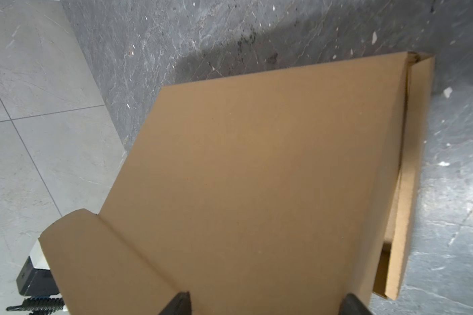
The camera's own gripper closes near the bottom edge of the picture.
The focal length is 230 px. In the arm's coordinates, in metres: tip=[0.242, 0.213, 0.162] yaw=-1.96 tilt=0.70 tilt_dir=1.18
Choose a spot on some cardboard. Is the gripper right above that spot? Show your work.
Cardboard: pixel (244, 214)
Where the gripper would land: (287, 283)
Offset right in the image ≈ -0.041 m
Offset up in the image ≈ 0.009 m
Image right, in the arm's axes = (cos(yaw), sin(yaw)) = (cos(-1.96), sin(-1.96)) = (-0.379, -0.925)
Image up, in the arm's axes = (-sin(yaw), cos(yaw)) = (0.925, -0.379)
Move = offset right × image right + offset up × image up = -0.041 × (-0.379, -0.925) + 0.009 × (0.925, -0.379) = (0.024, 0.035) m
Goal = tip + move = (0.242, 0.213) + (0.024, 0.035) = (0.266, 0.248) m
Distance to move = √(0.024² + 0.035²) = 0.042 m
Lined up (within 0.02 m)? 0.042 ≥ 0.02, so no
